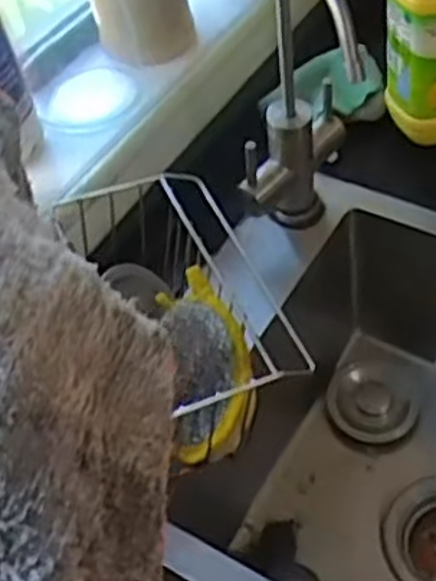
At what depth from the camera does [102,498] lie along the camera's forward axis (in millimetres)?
280

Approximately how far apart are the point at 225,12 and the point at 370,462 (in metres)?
0.443

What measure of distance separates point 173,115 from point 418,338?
0.314m

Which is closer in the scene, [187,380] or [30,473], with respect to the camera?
[30,473]

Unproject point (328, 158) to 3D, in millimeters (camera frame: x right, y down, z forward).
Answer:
(97, -115, 743)

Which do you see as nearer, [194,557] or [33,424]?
[33,424]

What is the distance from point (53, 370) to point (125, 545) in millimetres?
62

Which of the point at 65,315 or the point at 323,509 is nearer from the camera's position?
the point at 65,315

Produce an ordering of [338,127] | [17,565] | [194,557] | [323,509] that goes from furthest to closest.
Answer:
[323,509] → [338,127] → [194,557] → [17,565]

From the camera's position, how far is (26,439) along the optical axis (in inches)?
10.06

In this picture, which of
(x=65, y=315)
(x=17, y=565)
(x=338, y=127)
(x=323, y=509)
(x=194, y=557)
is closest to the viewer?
(x=17, y=565)

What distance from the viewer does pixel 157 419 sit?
30.3 centimetres

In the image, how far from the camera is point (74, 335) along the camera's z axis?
285 millimetres

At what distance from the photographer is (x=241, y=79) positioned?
2.475ft

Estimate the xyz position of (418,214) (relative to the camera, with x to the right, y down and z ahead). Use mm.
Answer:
(169, -64, 715)

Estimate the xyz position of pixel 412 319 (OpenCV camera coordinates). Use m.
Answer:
(0.179, 0.027, 0.793)

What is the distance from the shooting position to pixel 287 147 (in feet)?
2.171

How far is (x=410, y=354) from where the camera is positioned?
829 millimetres

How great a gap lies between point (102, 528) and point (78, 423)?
33 mm

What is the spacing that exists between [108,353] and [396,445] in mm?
542

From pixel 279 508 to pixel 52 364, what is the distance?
21.18 inches

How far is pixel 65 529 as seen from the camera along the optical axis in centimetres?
25.7

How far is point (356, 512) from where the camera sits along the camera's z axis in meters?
0.778
